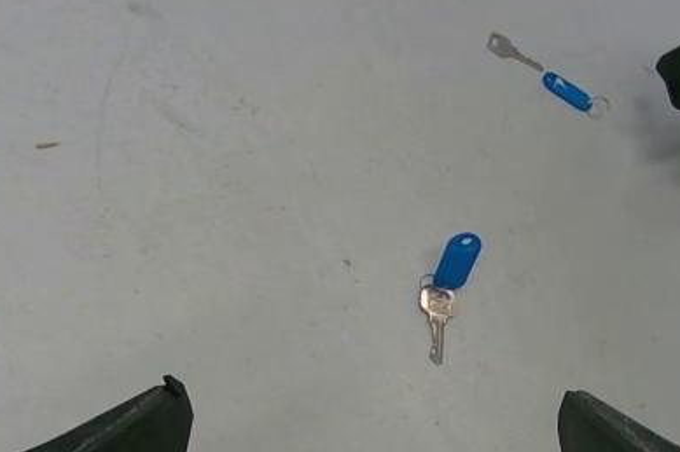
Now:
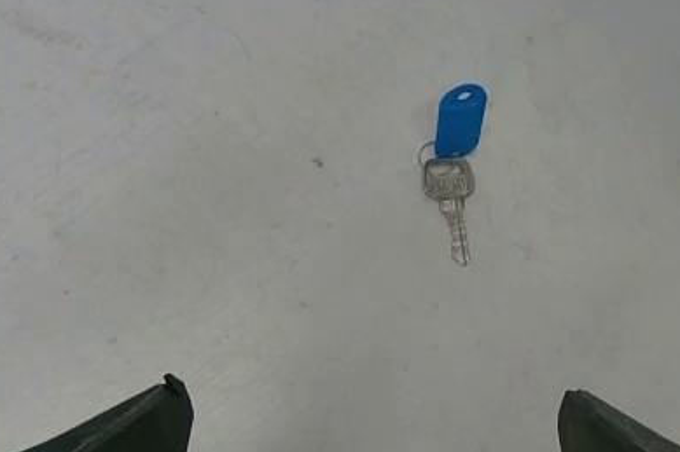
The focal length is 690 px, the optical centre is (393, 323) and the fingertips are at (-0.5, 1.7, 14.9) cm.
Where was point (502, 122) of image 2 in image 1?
[483, 277]
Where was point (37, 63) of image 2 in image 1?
[167, 138]
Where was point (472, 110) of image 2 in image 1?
[469, 254]
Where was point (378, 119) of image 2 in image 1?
[396, 248]
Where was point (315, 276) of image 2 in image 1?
[326, 339]
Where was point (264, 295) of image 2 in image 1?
[285, 340]
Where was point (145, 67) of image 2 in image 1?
[242, 164]
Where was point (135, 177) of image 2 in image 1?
[213, 230]
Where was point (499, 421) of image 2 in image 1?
out of view
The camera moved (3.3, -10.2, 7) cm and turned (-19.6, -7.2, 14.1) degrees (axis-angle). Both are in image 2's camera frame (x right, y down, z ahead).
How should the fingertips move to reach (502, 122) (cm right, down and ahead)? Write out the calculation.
In image 1: (483, 277)
Lens distortion: small
Without the rotation = (483, 277) rotated by (19.6, 7.2, -14.1) degrees = (539, -14)
Disparity in y = -14 − 122 = -136 px
Pixels from centre = -14 − 323 = -337 px
Depth = (focal length × move down − pixels from centre × move ahead) ÷ disparity = (690 × (-10.2) − (-337) × 7) ÷ (-136) = (-7038 − (-2359)) ÷ (-136) = -4679 ÷ (-136) = 34.4 cm
Right of the camera = (x − centre x) × depth ÷ focal length = (502 − 393) × 34.4 ÷ 690 = 5.4 cm
Down from the camera = (y − centre y) × depth ÷ focal length = (122 − 323) × 34.4 ÷ 690 = -10.0 cm
From the fingertips = (right, down, depth) − fingertips = (5.4, -10.0, 34.4) − (-0.5, 1.7, 14.9) = (5.9, -11.7, 19.5) cm
Between the fingers? no
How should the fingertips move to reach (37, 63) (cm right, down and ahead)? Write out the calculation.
In image 1: (167, 138)
Lens distortion: small
Without the rotation = (167, 138) rotated by (19.6, 7.2, -14.1) degrees = (160, -74)
Disparity in y = -74 − 63 = -137 px
Pixels from centre = -74 − 323 = -397 px
Depth = (focal length × move down − pixels from centre × move ahead) ÷ disparity = (690 × (-10.2) − (-397) × 7) ÷ (-137) = (-7038 − (-2779)) ÷ (-137) = -4259 ÷ (-137) = 31.1 cm
Right of the camera ≈ -16.2 cm
Down from the camera ≈ -11.9 cm
From the fingertips = (right, down, depth) − fingertips = (-16.2, -11.9, 31.1) − (-0.5, 1.7, 14.9) = (-15.7, -13.6, 16.2) cm
Between the fingers? no
